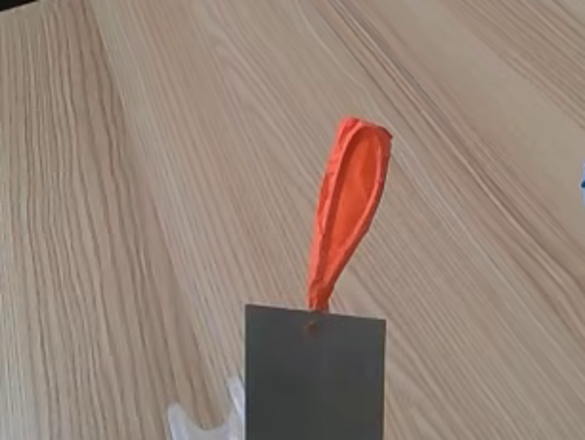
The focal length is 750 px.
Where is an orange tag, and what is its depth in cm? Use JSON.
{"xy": [356, 171], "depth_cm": 22.3}
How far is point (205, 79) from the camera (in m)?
0.532
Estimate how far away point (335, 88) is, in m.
0.507
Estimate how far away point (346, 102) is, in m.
0.495
